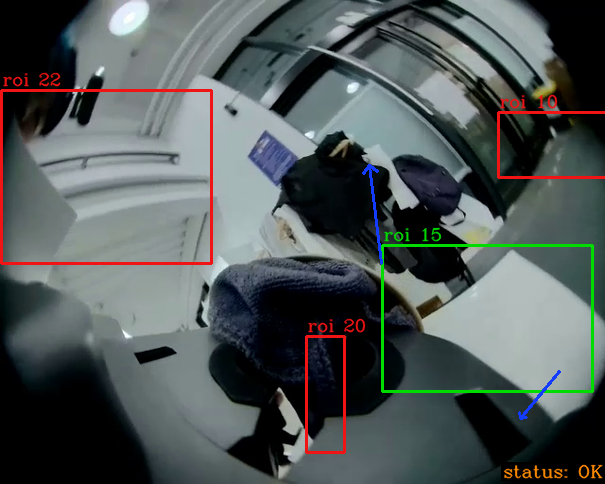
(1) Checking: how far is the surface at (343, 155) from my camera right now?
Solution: 60cm
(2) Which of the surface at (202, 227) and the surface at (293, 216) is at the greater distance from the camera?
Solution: the surface at (202, 227)
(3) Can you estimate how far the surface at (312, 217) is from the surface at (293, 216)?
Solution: 13cm
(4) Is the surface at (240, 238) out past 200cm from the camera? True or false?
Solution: false
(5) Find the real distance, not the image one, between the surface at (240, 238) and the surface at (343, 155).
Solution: 125cm
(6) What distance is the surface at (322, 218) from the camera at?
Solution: 66cm
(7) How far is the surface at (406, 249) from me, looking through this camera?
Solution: 60cm
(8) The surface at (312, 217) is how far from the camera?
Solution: 71cm
